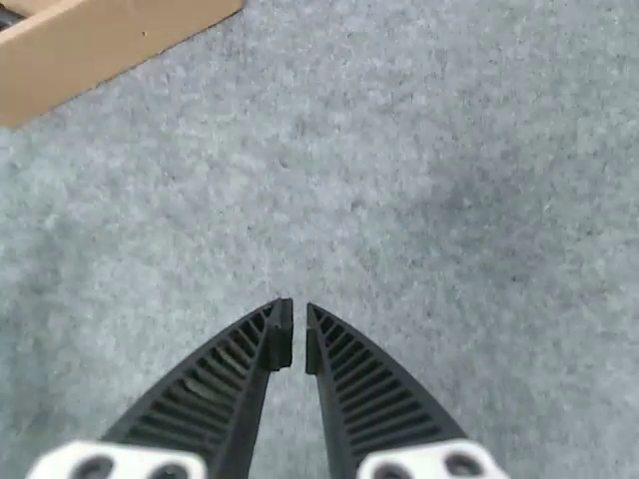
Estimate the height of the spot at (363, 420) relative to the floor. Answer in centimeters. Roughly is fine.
Its height is 19 centimeters.
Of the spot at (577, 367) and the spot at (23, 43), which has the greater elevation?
The spot at (23, 43) is higher.
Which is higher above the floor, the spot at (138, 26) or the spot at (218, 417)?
It's the spot at (218, 417).
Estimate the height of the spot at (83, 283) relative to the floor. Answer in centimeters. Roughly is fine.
It's 0 centimeters up.
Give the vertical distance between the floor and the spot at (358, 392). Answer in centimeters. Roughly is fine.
It's 18 centimeters up.
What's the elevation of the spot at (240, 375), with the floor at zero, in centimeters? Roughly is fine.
It's 18 centimeters up.
